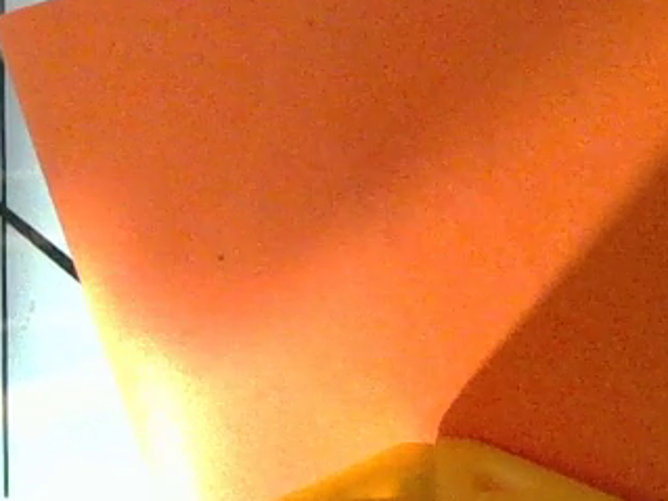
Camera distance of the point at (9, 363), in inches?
9.1 inches
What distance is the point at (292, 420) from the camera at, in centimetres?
11.3 centimetres
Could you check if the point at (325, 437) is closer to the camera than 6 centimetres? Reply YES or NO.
NO
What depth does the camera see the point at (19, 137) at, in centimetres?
20.3 centimetres
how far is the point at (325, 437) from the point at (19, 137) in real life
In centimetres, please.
13.1 centimetres
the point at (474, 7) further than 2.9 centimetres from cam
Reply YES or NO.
YES
